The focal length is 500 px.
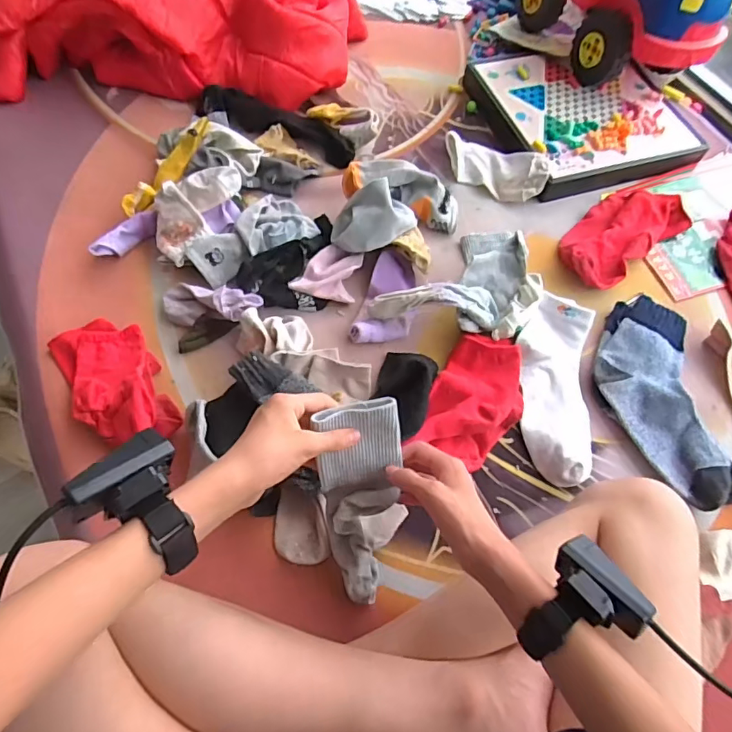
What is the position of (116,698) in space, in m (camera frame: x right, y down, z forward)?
(-0.175, 0.233, 0.351)

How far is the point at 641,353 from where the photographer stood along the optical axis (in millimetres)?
629

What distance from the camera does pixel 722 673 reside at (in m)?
0.487

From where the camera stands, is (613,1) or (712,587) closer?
(712,587)

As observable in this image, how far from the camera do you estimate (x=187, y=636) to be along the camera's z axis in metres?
0.387

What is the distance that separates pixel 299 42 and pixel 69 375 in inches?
22.61

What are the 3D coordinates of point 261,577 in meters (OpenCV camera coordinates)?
(-0.104, 0.211, 0.500)

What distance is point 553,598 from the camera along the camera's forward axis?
0.359 meters

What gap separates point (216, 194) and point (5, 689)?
0.551m

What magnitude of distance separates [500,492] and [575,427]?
118mm

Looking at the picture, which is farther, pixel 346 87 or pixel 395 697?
pixel 346 87

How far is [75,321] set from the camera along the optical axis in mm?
624

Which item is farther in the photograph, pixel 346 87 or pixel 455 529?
pixel 346 87

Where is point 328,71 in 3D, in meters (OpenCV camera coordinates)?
(-0.059, -0.457, 0.777)

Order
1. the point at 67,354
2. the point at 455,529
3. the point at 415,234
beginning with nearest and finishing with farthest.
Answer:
the point at 455,529 < the point at 67,354 < the point at 415,234

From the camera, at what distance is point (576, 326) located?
641mm

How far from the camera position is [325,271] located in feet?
2.150

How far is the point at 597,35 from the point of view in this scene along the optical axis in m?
0.767

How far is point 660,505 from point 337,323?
406 mm

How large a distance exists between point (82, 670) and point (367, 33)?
1.021 metres

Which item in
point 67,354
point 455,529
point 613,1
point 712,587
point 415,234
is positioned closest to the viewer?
point 455,529

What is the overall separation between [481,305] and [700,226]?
38.5 centimetres
